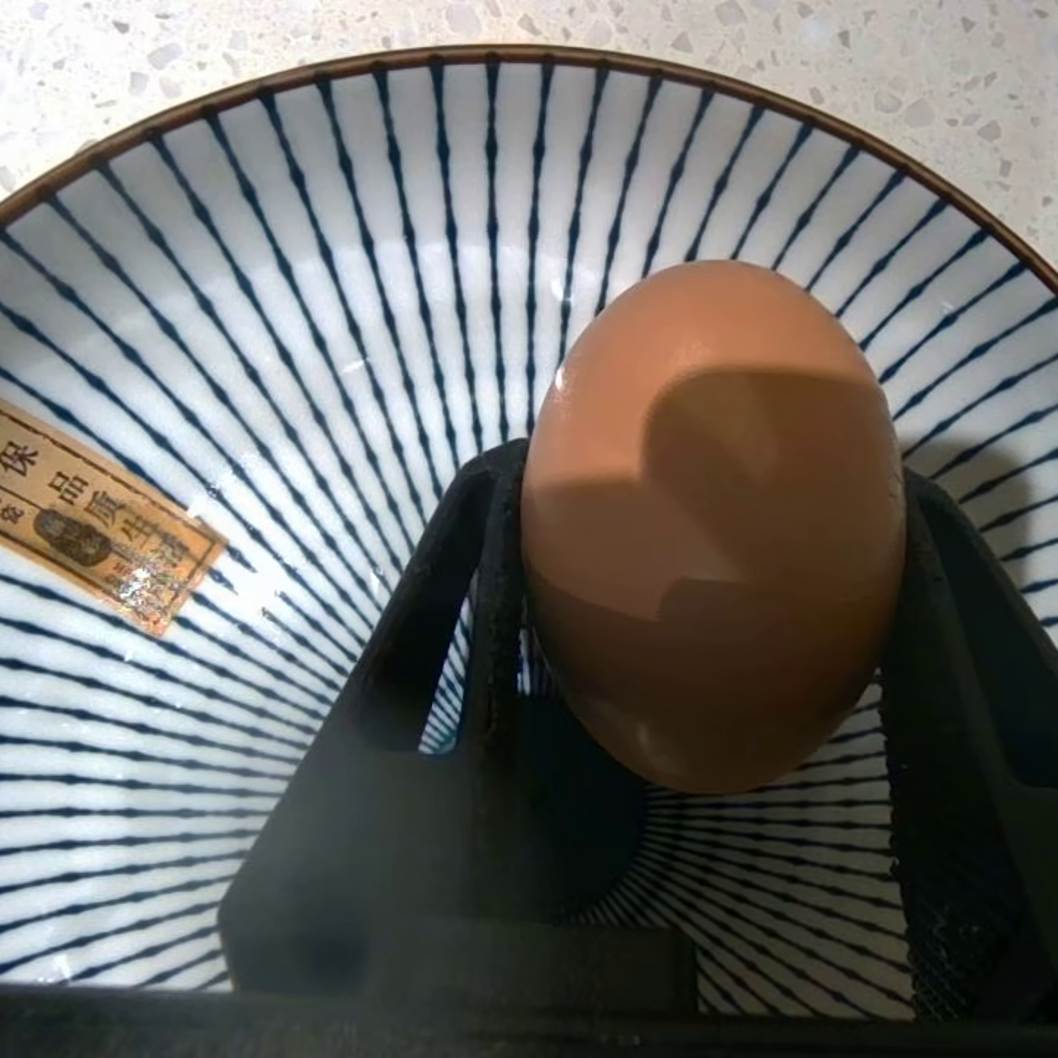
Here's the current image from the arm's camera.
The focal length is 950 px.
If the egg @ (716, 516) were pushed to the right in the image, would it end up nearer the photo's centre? no
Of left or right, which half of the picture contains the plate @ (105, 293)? left
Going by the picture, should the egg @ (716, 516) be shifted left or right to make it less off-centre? left
